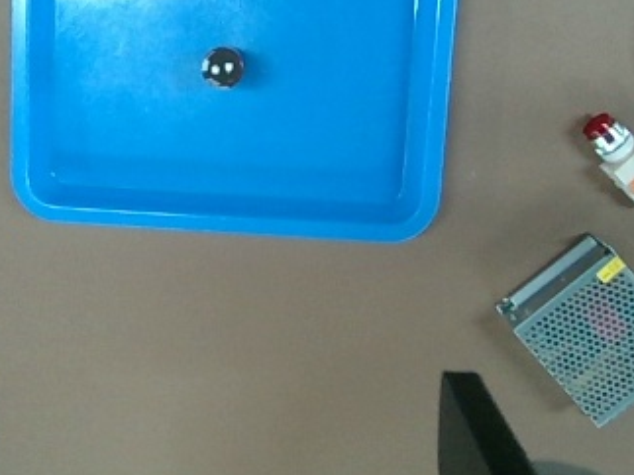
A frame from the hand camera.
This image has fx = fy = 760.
Q1. How much approach distance remains between the fingertips and the capacitor located at (224, 63), in cm? Roughly is fine.
A1. 40

